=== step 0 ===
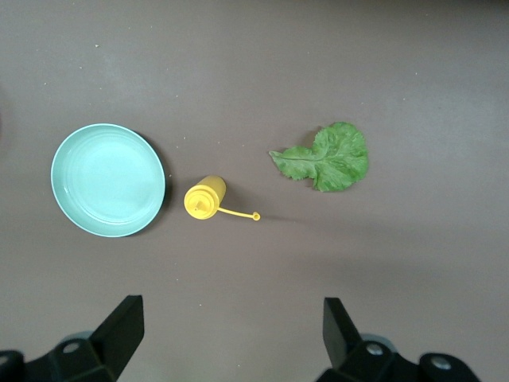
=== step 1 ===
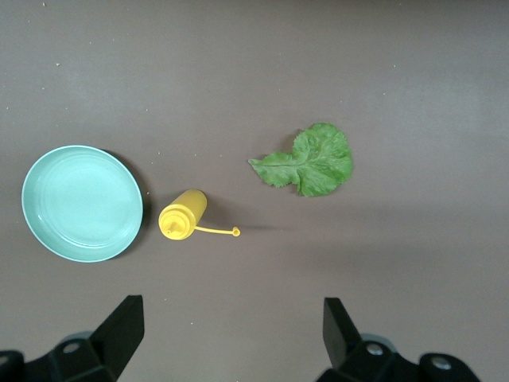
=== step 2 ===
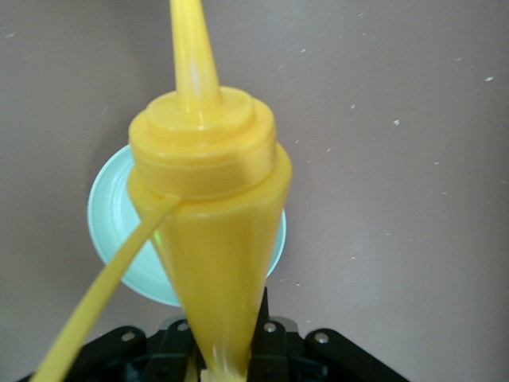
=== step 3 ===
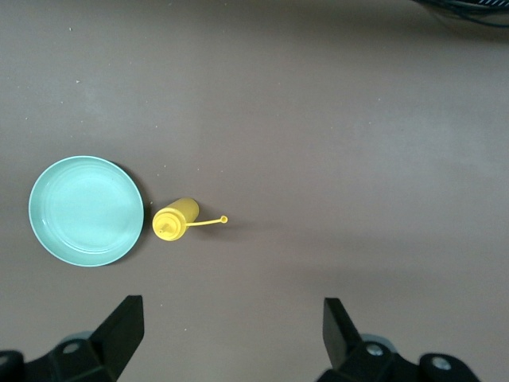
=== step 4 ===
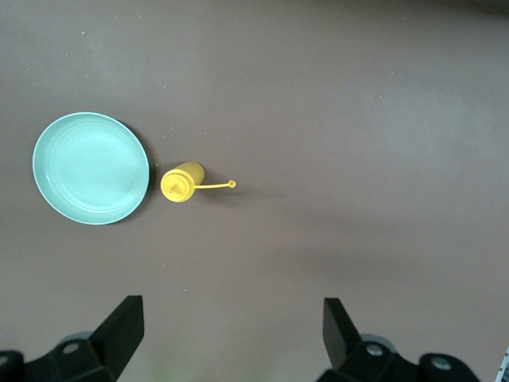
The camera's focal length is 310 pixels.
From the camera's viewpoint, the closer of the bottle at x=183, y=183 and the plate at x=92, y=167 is the bottle.
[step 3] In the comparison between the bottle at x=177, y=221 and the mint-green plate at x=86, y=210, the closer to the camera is the bottle.
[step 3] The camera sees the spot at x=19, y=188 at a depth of 0.55 metres.
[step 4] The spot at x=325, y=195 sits 0.59 metres from the camera.
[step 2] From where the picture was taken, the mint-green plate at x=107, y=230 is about 0.32 metres away.
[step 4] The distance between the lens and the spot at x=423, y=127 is 0.58 metres.
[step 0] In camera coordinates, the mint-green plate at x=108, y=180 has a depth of 0.55 metres.
